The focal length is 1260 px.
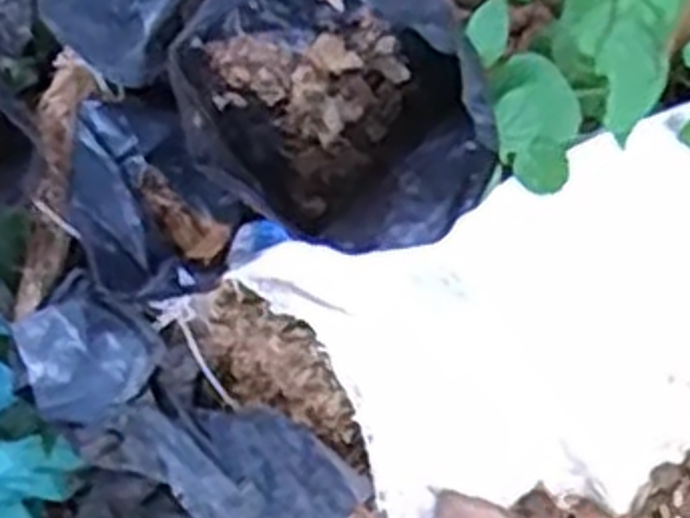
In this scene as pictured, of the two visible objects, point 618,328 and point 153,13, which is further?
point 618,328

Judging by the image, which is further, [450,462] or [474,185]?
[450,462]

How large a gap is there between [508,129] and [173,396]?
0.210m

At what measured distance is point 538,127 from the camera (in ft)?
1.840

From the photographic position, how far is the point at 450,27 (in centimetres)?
51.9

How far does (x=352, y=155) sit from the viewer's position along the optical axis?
24.43 inches

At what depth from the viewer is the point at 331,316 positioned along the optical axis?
642 millimetres

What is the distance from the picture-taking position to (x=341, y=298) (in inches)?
25.03

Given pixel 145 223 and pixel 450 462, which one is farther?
pixel 450 462

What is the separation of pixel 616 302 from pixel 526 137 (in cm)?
11.5

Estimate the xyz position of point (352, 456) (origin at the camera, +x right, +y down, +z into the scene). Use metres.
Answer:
(0.003, 0.105, 0.678)

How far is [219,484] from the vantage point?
0.592 meters

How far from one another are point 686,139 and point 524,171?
0.232ft

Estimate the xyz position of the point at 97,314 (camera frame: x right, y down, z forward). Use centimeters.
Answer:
(-11.6, 2.6, 58.4)

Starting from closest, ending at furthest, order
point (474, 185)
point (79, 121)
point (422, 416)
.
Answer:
1. point (474, 185)
2. point (79, 121)
3. point (422, 416)

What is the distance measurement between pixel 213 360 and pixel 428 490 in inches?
5.17

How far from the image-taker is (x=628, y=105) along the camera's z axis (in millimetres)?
522

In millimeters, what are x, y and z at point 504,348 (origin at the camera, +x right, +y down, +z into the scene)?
(77, 44, 632)

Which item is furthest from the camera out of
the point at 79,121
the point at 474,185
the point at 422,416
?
the point at 422,416

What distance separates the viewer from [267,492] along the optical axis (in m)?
0.594

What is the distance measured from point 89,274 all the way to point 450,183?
178 mm

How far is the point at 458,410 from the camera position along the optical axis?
0.648 metres

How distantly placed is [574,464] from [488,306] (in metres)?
0.107
